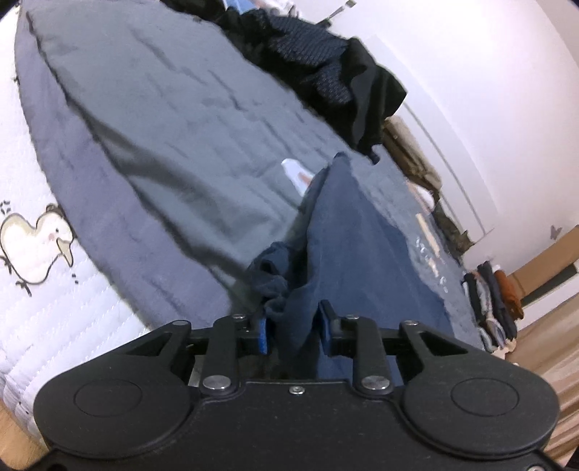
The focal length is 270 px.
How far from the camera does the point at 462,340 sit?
0.594 metres

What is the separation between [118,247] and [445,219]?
1.916m

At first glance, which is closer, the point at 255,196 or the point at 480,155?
the point at 255,196

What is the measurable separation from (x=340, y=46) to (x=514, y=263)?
95.54 inches

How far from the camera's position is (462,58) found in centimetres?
137.8

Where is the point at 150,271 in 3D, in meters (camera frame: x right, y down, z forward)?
(-0.084, 0.018, 0.137)

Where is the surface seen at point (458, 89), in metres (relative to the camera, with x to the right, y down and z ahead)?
(1.170, -1.088, 1.498)

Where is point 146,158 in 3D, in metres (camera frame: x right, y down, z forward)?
(-0.098, -0.053, 0.151)

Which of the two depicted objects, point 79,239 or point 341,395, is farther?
point 79,239

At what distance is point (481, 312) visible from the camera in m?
0.921

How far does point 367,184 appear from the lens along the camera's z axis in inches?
21.39

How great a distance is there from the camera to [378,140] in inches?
26.36

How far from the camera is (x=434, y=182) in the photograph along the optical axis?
5.291ft

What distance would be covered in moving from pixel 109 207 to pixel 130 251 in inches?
1.29

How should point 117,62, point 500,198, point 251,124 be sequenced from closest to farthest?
point 117,62
point 251,124
point 500,198

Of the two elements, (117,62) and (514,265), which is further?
(514,265)

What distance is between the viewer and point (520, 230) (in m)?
1.766

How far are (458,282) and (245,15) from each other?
1.259 metres

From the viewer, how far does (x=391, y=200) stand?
67.5 cm

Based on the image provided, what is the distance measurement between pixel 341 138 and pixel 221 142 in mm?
455

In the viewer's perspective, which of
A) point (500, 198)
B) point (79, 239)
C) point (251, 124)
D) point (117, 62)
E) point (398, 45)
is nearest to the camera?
point (79, 239)

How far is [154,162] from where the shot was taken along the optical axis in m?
0.153

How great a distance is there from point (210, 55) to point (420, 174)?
154.6cm
